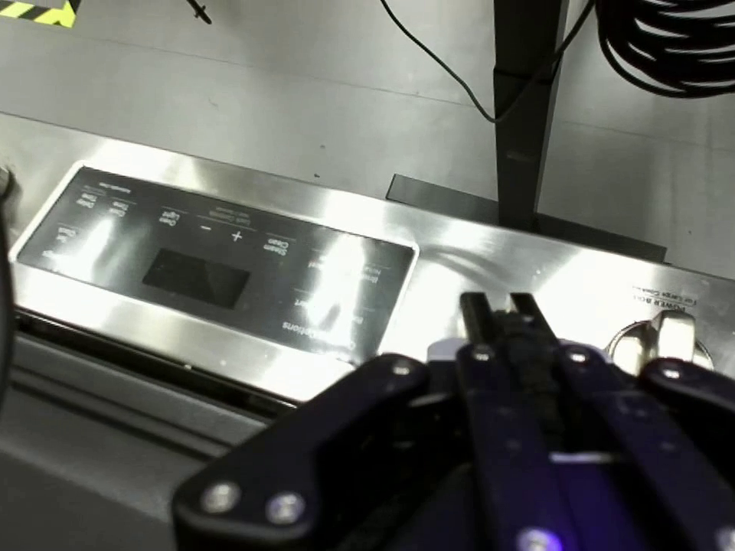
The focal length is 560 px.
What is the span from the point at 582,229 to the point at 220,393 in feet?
3.37

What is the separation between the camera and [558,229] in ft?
3.89

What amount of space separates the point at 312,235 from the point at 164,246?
0.10 metres

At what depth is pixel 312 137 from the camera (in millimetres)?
1458

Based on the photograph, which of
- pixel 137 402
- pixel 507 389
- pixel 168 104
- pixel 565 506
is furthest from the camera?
pixel 168 104

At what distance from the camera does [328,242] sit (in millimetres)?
346

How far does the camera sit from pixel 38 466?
1.033 feet

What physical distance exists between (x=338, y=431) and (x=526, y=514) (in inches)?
1.47

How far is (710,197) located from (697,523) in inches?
52.71

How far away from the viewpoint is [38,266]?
0.37m

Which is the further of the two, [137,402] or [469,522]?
[137,402]

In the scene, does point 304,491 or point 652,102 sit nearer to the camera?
point 304,491

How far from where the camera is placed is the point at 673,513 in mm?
72

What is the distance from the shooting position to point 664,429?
9.2cm

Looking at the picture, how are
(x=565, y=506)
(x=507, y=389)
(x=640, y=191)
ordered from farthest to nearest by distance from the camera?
1. (x=640, y=191)
2. (x=507, y=389)
3. (x=565, y=506)

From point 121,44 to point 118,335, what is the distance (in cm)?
160.6

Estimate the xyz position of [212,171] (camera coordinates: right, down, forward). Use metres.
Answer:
(-0.104, -0.070, 0.386)

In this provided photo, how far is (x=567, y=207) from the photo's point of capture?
4.138 ft

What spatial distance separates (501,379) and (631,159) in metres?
1.31

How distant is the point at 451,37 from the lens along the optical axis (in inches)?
56.36

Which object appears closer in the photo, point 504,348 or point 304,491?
point 304,491

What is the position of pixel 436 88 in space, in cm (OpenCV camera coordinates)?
(17.4, -47.3, 141.0)

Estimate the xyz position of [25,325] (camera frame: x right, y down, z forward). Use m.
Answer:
(-0.212, 0.031, 0.363)
